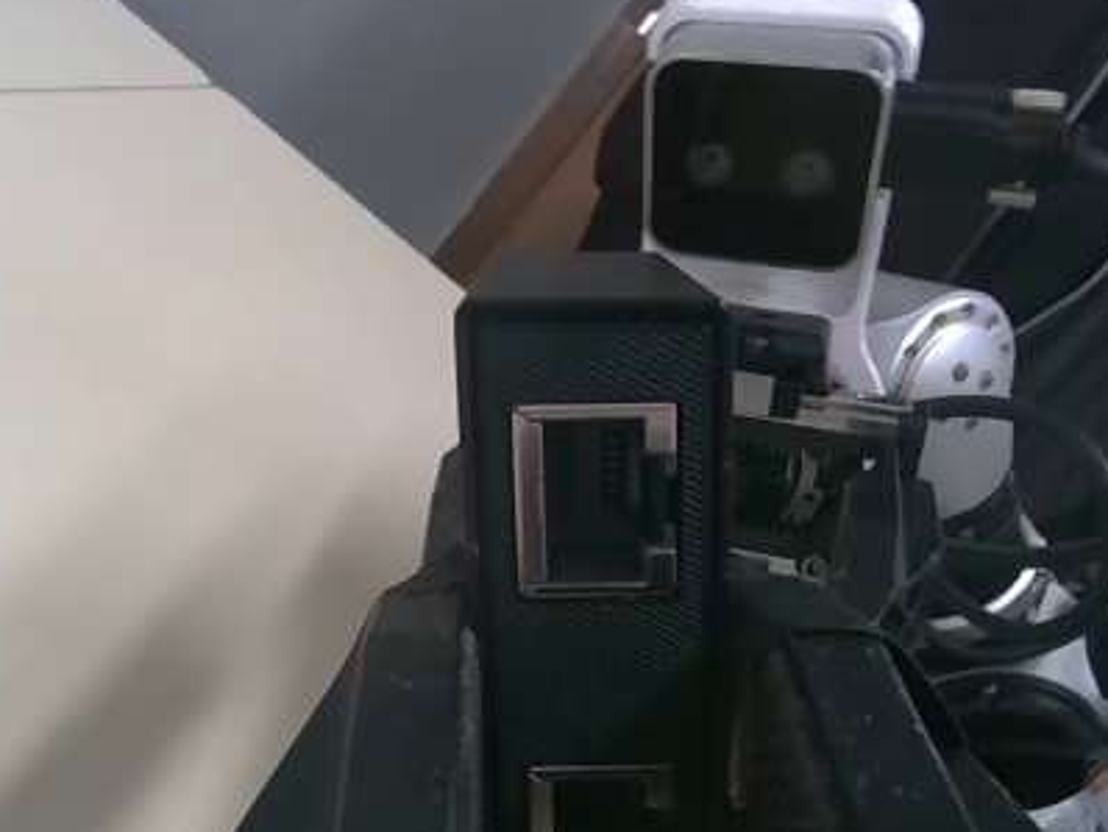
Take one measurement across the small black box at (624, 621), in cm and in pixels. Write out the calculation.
Real size: about 1.9 cm
Endpoints: (475, 627), (726, 618)
Size in pixels = sqrt((726 - 475)^2 + (627 - 618)^2) = 251 px
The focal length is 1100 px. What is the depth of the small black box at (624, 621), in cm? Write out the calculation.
Depth = focal length * real size / size in pixels = 1100 * 1.9 / 251 = 8.3 cm
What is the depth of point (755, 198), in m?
0.20
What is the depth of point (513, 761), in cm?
8.7
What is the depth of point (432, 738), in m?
0.07
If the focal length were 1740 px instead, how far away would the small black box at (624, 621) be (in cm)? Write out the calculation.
Depth = focal length * real size / size in pixels = 1740 * 1.9 / 251 = 13.2 cm
